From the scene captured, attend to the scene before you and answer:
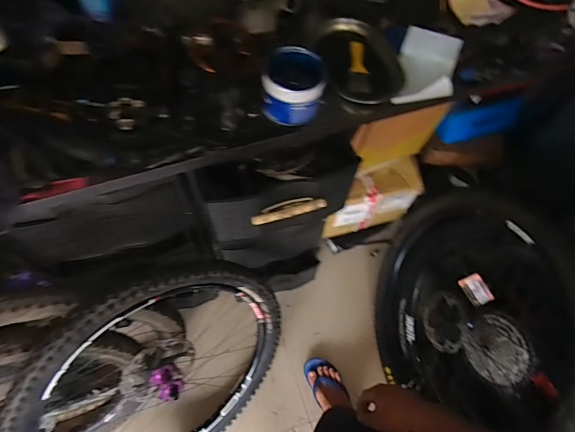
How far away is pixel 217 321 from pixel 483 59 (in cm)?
88.0

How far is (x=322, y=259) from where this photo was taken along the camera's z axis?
4.873 feet

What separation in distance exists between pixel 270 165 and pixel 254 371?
72.1 cm

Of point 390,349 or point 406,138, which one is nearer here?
point 406,138

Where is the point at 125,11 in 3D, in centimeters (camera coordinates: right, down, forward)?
(-29.9, -37.7, 73.3)

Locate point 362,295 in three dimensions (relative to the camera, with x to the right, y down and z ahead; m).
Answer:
(0.278, 0.293, 1.470)

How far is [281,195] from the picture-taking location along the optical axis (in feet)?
2.63

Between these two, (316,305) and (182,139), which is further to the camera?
(316,305)

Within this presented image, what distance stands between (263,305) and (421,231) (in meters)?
0.54

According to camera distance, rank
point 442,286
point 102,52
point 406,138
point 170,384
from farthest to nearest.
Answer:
point 442,286
point 406,138
point 170,384
point 102,52

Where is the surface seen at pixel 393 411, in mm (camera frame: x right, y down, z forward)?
(160, 293, 596)

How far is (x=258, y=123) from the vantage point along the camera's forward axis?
0.73m

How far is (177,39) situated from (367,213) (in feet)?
2.38

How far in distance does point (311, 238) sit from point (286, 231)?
8.5 centimetres

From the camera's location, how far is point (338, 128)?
2.529 ft

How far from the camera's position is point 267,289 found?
1.06 metres

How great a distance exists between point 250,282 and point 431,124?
649mm

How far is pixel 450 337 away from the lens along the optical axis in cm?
104.7

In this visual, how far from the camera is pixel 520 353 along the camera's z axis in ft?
3.22

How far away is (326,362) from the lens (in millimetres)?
1303

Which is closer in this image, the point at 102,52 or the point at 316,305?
the point at 102,52

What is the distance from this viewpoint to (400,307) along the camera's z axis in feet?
4.36

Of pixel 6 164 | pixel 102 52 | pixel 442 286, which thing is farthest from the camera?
pixel 442 286
